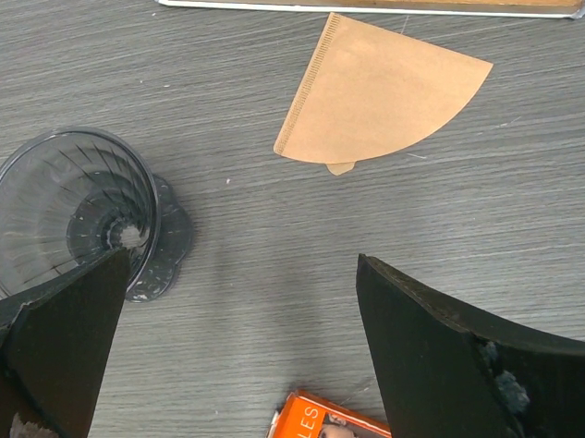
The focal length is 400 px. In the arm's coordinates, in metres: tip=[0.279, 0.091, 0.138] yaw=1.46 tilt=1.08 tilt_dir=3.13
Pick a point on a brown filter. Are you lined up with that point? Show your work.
Brown filter: pixel (388, 84)
Where the gripper would land if lowered vertically: (278, 277)
Error right in the picture ~ 0.080 m
Error up in the picture ~ 0.133 m
Picture right, in the arm's axes = (cos(yaw), sin(yaw)) = (cos(1.46), sin(1.46)) = (0.111, 0.994)
Picture up, in the arm's axes = (-sin(yaw), cos(yaw)) = (-0.994, 0.111)
Move = error right * picture right + error up * picture up = 0.080 * (0.111, 0.994) + 0.133 * (-0.994, 0.111) = (-0.123, 0.094) m
New position = tip + move = (0.279, 0.091) + (-0.123, 0.094) = (0.156, 0.185) m
Distance to move = sqrt((-0.123)**2 + 0.094**2) = 0.155 m
Lined up (within 0.02 m)? 0.155 >= 0.02, so no
